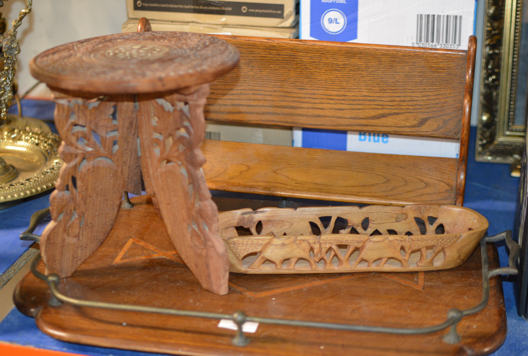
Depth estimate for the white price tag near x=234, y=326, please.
83.8 centimetres.
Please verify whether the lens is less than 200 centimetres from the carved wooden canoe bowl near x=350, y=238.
Yes.
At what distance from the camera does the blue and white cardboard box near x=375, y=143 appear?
120.1 centimetres.
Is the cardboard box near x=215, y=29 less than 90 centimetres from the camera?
No.
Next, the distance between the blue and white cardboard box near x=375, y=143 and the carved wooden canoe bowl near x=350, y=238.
34.7 centimetres.
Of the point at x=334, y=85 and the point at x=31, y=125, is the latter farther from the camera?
Yes.
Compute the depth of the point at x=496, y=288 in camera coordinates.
90.0 centimetres.
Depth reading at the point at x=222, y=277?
86.9 centimetres.
